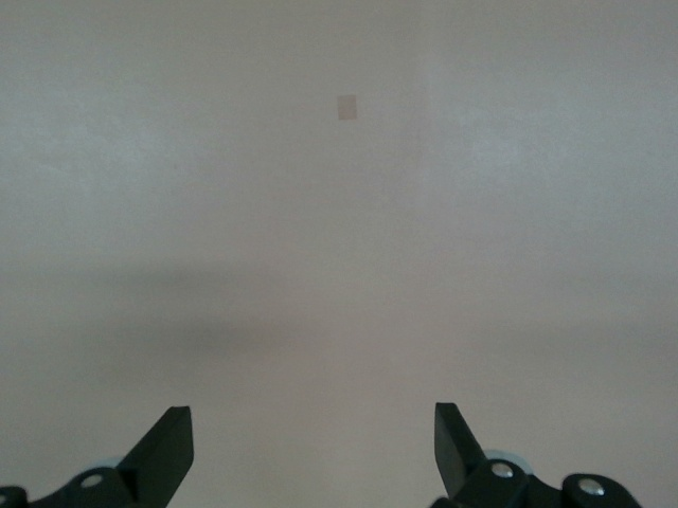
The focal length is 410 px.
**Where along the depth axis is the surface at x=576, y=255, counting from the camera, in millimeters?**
551mm

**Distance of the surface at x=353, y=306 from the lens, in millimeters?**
558mm

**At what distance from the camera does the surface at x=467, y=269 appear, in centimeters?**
55.3cm

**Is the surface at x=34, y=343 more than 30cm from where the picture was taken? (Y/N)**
Y

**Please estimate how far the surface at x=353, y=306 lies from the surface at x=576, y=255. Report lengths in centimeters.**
31.0cm

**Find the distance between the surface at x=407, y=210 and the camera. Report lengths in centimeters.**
54.1cm

